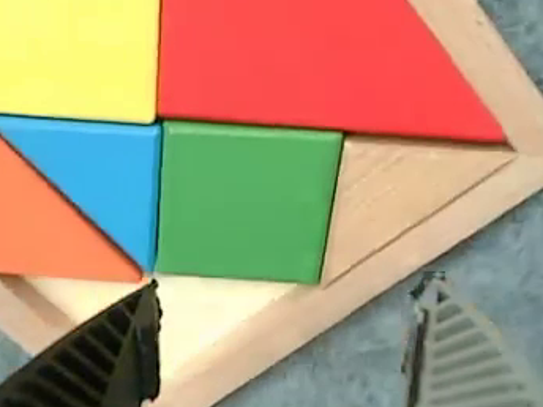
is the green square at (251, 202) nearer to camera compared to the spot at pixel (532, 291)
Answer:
yes
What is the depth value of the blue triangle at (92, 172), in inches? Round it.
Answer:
5 inches
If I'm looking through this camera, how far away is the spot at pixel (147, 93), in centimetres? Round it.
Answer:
13 centimetres
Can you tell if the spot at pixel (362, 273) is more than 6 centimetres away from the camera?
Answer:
yes
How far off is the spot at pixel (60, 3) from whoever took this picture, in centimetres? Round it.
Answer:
12 centimetres
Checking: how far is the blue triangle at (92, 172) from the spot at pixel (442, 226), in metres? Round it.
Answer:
0.07 metres
